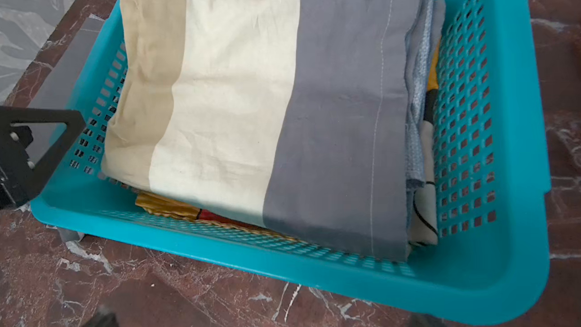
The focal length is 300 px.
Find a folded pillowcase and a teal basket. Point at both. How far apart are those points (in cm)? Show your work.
Folded pillowcase: at (261, 90), depth: about 28.3 cm
Teal basket: at (353, 277), depth: about 16.4 cm
Gap across the image: about 12.7 cm
Depth gap = 28.3 - 16.4 = 11.9 cm
Total distance = sqrt(gap across the image^2 + depth gap^2) = sqrt(12.7^2 + 11.9^2) = 17.4 cm
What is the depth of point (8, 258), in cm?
38.7
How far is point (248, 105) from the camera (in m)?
0.281
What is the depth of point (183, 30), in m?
0.309
